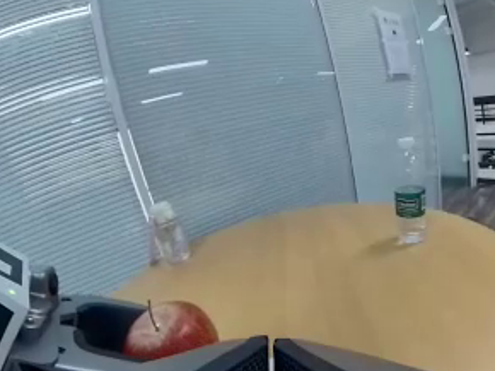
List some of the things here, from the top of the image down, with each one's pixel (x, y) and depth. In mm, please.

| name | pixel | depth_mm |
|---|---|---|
| clear plastic bottle | [410, 197] | 489 |
| clear plastic bottle | [169, 241] | 729 |

